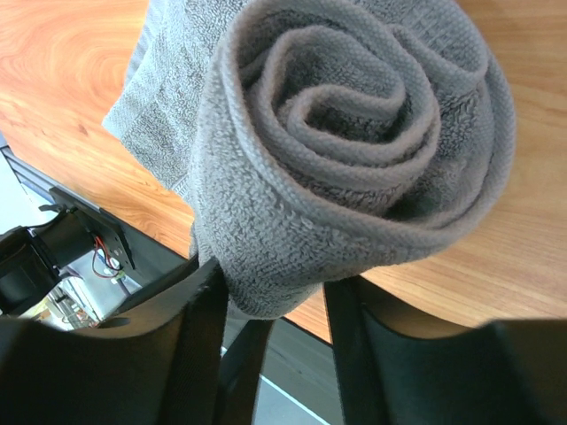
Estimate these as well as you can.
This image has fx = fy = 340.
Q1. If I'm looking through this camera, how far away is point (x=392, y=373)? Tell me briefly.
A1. Somewhere near 6.1 centimeters.

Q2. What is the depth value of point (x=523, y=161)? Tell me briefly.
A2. Around 11.7 centimeters.

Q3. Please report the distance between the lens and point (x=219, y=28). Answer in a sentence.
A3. The depth is 14.0 centimeters.

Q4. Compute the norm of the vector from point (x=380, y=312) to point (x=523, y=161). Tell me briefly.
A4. Looks like 8.2 centimeters.

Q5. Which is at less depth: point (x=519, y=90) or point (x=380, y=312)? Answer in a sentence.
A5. Point (x=380, y=312) is closer.

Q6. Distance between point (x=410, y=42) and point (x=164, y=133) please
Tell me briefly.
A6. Looks like 15.2 centimeters.

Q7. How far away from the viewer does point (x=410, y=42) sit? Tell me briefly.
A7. 8.9 centimeters, roughly.

